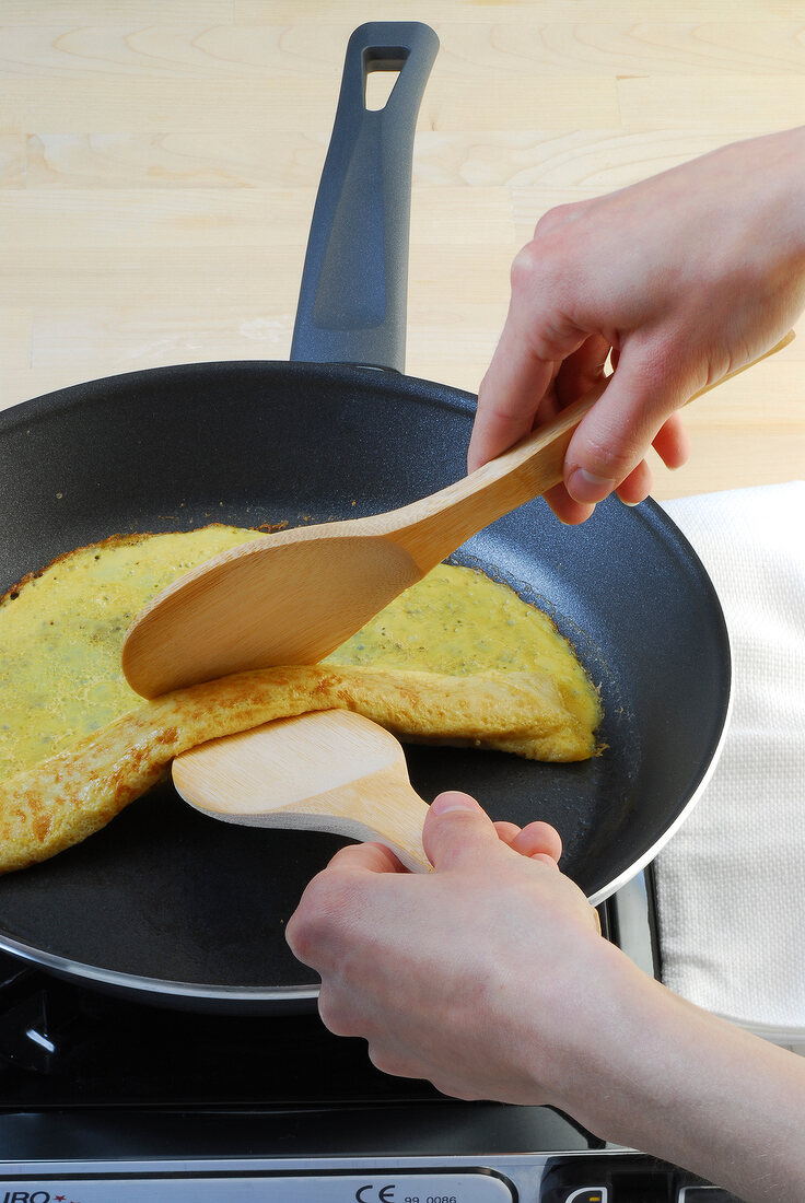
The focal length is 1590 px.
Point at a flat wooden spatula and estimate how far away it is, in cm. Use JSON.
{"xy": [329, 574], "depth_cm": 52.6}
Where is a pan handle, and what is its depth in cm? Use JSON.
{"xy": [365, 207], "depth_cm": 66.7}
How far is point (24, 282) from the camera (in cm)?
80.2
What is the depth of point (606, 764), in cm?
58.2
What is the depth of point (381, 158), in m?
0.68
